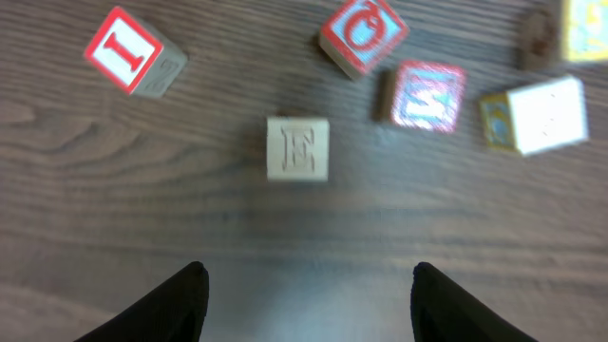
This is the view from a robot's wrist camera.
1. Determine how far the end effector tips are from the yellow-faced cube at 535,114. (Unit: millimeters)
133
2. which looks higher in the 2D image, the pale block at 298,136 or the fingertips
The pale block at 298,136.
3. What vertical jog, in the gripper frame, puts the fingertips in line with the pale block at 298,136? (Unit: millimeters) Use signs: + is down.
-22
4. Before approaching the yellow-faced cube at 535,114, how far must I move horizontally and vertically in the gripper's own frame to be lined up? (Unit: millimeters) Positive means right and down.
(108, -33)
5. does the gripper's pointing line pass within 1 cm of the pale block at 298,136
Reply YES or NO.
NO.
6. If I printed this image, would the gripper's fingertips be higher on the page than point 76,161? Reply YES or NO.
NO.
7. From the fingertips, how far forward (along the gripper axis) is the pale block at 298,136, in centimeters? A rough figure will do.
7
